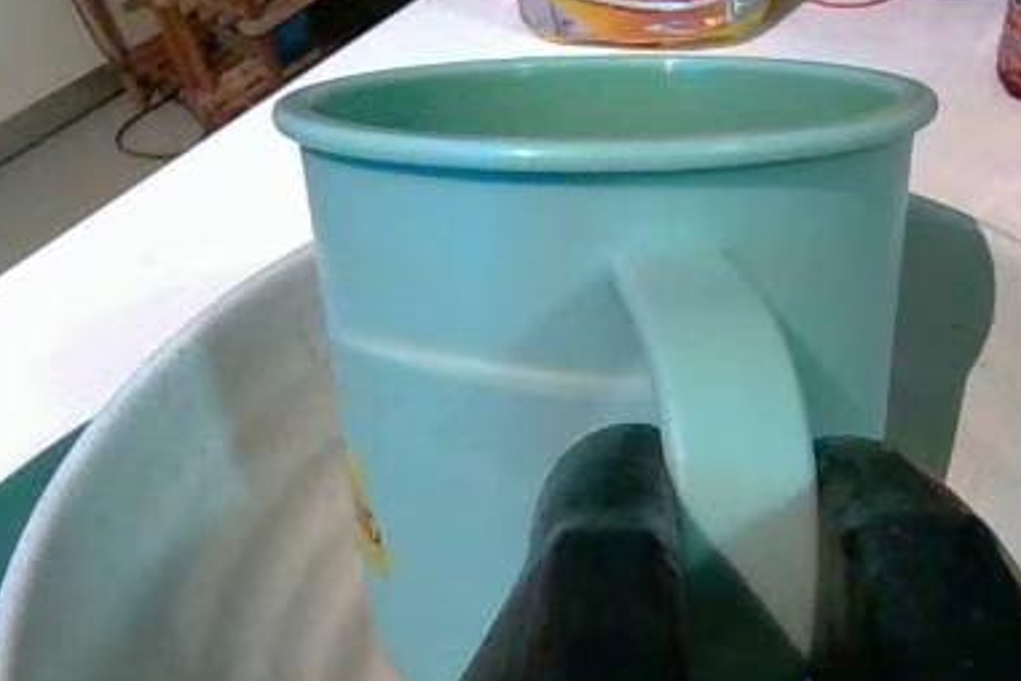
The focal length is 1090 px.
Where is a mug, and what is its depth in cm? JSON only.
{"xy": [572, 248], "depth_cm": 11.3}
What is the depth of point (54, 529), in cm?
13.8
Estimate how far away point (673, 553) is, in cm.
7.6
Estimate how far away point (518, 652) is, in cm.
6.8
